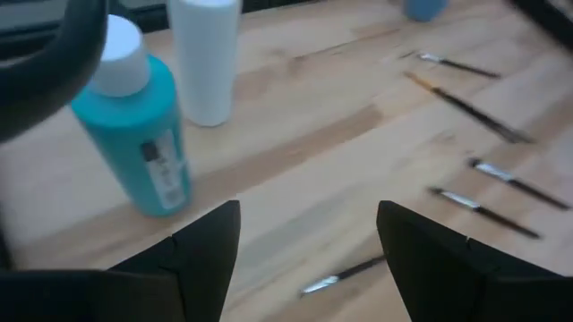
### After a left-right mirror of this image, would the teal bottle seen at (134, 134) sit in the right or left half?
right

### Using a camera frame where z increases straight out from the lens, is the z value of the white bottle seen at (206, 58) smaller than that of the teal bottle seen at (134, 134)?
no

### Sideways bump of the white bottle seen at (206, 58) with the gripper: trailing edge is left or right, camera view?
right

